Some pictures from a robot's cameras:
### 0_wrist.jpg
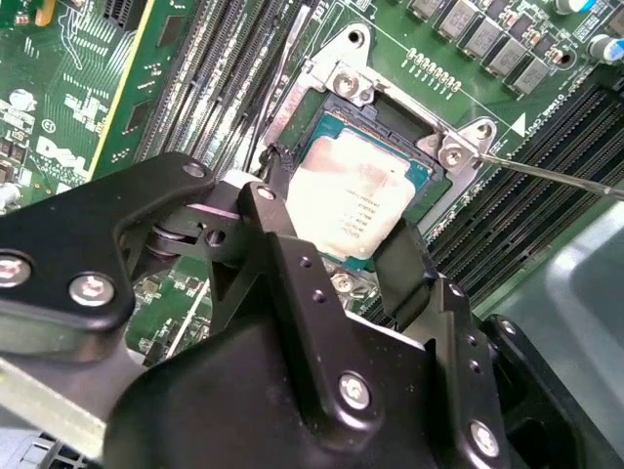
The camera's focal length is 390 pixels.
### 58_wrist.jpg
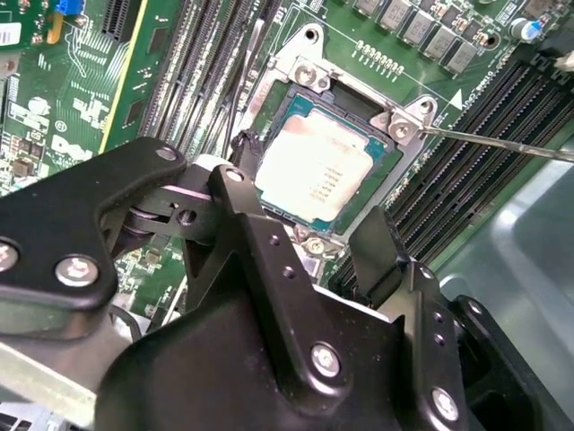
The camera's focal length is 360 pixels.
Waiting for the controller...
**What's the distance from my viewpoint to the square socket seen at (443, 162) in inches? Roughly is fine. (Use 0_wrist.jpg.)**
6 inches, roughly.

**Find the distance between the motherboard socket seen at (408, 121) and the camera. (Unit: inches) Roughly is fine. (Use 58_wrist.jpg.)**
Somewhere near 6 inches.

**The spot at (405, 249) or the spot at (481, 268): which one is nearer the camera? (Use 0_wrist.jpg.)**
I'd say the spot at (405, 249).

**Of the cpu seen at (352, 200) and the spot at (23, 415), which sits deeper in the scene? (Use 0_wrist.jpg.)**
That's the cpu seen at (352, 200).

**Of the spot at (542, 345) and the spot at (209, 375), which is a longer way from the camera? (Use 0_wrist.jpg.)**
That's the spot at (542, 345).

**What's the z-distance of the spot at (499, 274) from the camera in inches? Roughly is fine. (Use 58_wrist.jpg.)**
The camera is 6 inches from the spot at (499, 274).

